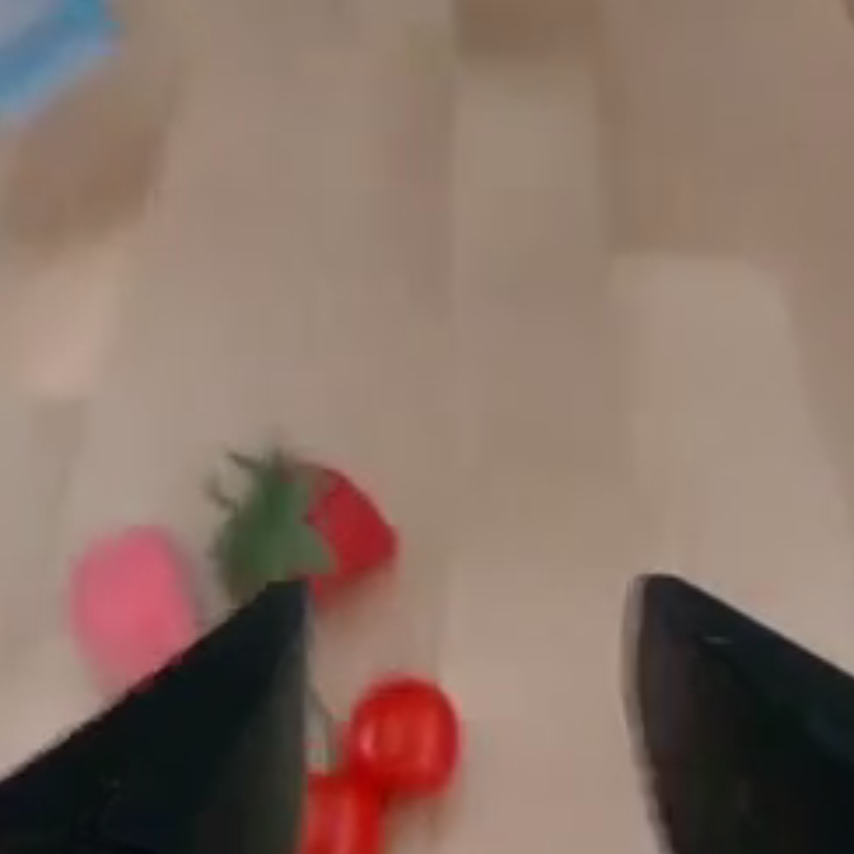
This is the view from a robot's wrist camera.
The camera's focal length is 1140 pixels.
camera frame: the location of the strawberry near [306, 530] relative to the small round red toy fruit near [400, 740], as left/right, up/down, forward/back distances? (Unit: inches)
left: 0.8, up: 1.5 and forward: 0.9

I need to know whether the small round red toy fruit near [400, 740] is too wide for fingers that open to 2 inches. Is it?
No.

